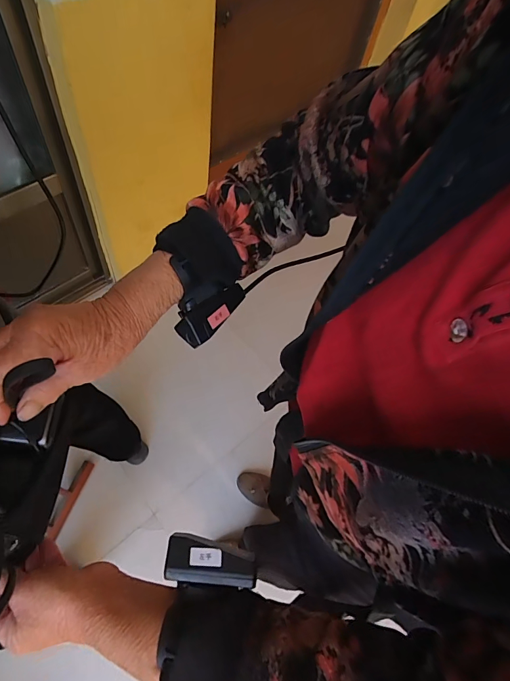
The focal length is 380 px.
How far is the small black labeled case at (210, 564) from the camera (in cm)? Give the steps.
Endpoints: (165, 559), (255, 565)
Real size ≈ 7.1 cm
Size in the image = √((255 - 165)² + (565 - 559)²) = 90 px
Distance from the camera = focal length × real size / size in the image = 380 × 7.1 / 90 = 30.0 cm
